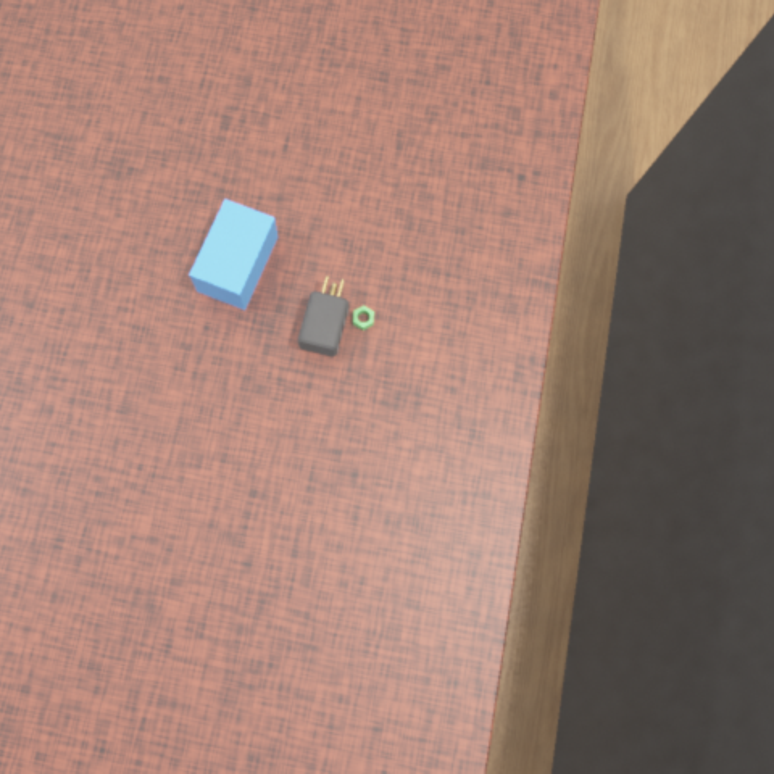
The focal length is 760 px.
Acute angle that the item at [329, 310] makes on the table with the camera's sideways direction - 76 degrees
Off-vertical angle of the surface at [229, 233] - 90 degrees
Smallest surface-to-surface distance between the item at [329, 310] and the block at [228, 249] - 4.8 centimetres
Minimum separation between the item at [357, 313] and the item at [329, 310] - 0.5 centimetres
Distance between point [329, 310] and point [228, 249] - 9.3 centimetres
